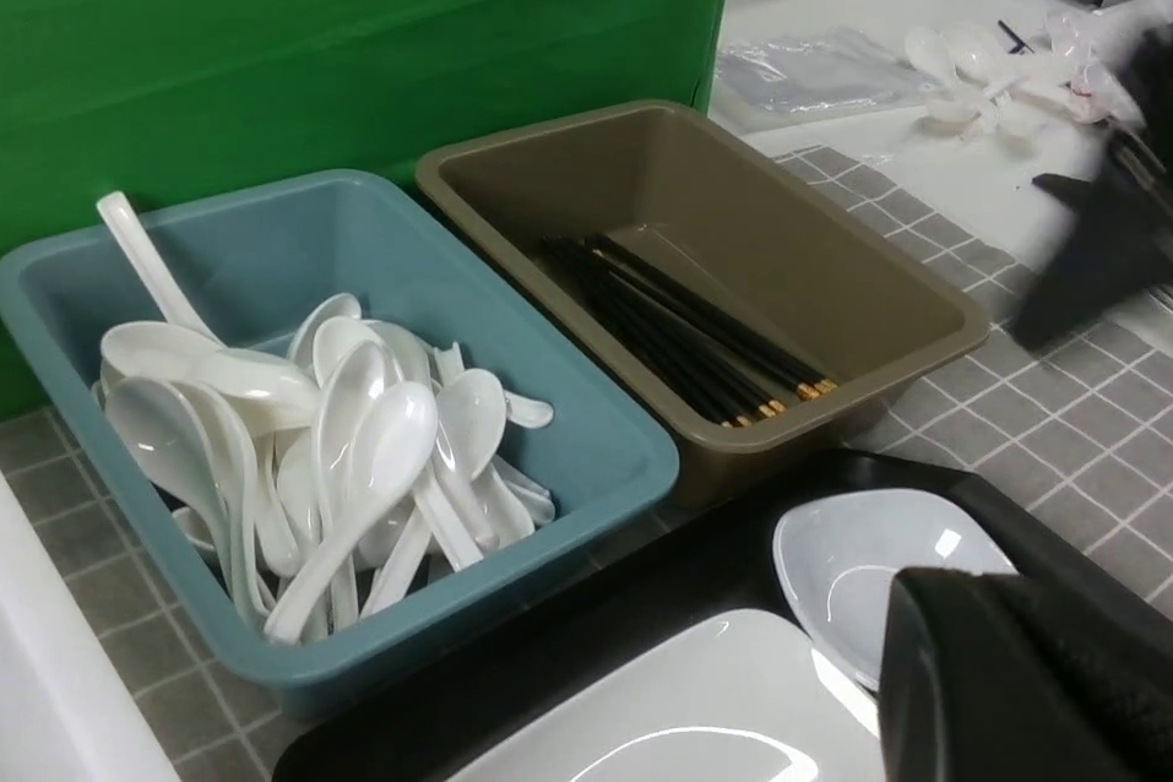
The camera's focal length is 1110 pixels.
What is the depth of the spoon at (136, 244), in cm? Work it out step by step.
True span ≈ 8.2 cm
Opposite edges: (105, 196), (192, 330)
Span in pixels = √((192 - 105)² + (330 - 196)²) = 160 px
Distance from the camera = focal length · true span / span in pixels = 1110 · 8.2 / 160 = 56.9 cm
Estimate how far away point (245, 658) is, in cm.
40.6
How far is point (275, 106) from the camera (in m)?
0.615
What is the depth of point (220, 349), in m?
0.577
